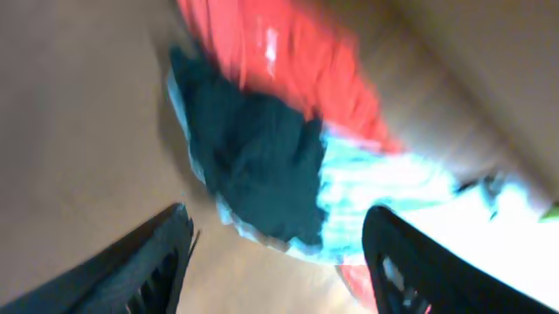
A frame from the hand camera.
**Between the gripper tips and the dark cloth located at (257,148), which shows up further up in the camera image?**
The dark cloth located at (257,148) is further up in the camera image.

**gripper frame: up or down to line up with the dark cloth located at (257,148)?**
The gripper should go down.

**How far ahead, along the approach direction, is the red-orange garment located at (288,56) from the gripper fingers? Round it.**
32 centimeters.

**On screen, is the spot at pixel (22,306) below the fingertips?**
Yes.

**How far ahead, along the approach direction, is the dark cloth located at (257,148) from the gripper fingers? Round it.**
24 centimeters.

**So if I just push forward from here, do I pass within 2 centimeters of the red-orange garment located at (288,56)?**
No.

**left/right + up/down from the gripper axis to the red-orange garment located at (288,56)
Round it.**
1 centimeter to the right, 4 centimeters up.

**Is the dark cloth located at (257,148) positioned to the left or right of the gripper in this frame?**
Left.

